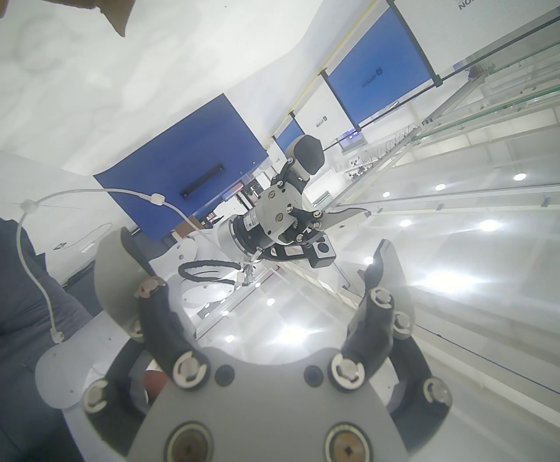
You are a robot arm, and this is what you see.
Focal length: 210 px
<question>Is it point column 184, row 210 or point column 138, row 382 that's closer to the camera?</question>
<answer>Point column 138, row 382.</answer>
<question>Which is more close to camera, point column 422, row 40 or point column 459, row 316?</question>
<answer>Point column 422, row 40.</answer>
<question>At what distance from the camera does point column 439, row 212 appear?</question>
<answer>4.46 m.</answer>
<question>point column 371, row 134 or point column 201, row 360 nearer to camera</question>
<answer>Point column 201, row 360.</answer>
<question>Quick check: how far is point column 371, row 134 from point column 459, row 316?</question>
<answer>4.51 m.</answer>
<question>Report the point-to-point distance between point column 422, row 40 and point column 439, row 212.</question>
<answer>3.57 m.</answer>
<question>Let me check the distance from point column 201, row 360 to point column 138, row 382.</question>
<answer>0.04 m.</answer>
